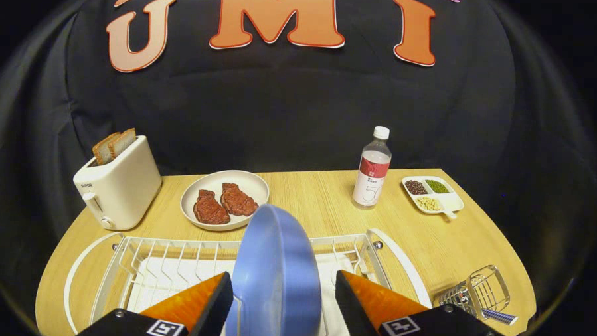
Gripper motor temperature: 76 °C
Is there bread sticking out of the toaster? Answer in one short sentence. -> Yes, bread is sticking out of the top of the toaster.
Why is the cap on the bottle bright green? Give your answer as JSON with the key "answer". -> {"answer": "The bottle's cap isn't green; it is white."}
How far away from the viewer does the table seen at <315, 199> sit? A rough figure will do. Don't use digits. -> four hundred eighty-seven millimetres
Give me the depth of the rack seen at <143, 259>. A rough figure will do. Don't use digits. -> two hundred eighty-one millimetres
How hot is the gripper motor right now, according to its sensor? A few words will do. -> 76 °C
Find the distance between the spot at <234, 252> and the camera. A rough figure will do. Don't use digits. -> three hundred thirty-three millimetres
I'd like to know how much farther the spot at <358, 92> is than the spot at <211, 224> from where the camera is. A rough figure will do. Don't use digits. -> one hundred eighty-nine millimetres
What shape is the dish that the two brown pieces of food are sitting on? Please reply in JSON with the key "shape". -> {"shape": "round"}
